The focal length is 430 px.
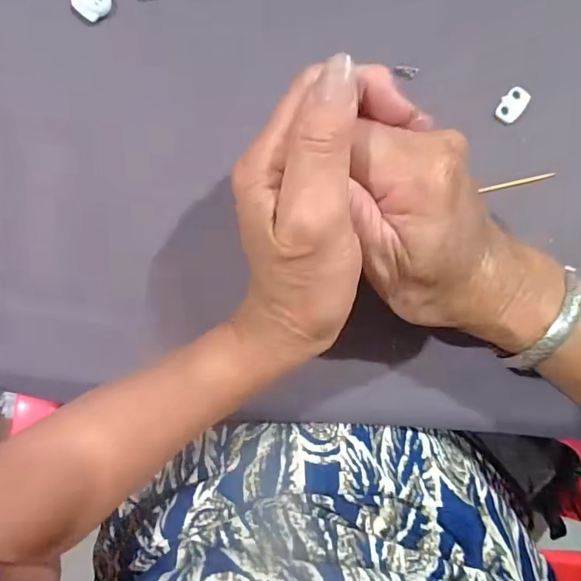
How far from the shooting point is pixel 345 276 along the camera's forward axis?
173 mm

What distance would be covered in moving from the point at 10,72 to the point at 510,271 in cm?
54.3

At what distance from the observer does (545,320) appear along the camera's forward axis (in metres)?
0.213

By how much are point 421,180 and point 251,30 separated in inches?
24.95

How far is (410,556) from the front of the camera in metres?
0.213

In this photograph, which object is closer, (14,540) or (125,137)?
(14,540)

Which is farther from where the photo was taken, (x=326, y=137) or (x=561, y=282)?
(x=561, y=282)

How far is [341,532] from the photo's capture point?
21.7 centimetres

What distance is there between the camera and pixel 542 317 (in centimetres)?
21.4

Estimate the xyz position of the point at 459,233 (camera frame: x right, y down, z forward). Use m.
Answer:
(0.067, -0.022, 0.187)

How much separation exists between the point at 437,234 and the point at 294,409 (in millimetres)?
142

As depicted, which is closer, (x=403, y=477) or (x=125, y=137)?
(x=403, y=477)

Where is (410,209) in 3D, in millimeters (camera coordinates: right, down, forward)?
(45, -30, 180)

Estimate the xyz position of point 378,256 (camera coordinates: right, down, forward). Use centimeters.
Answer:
(3.5, -1.3, 18.8)

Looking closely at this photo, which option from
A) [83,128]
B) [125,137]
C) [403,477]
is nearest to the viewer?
[403,477]

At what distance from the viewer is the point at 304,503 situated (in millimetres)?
232

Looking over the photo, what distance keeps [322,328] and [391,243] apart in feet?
0.146

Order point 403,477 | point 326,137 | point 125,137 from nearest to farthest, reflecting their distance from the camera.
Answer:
point 326,137
point 403,477
point 125,137

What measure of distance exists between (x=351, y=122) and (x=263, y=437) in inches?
7.54

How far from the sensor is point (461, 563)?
22.0 centimetres

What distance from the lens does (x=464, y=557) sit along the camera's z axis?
0.737ft

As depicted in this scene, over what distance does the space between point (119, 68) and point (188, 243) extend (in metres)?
0.473

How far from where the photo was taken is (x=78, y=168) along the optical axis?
563 mm
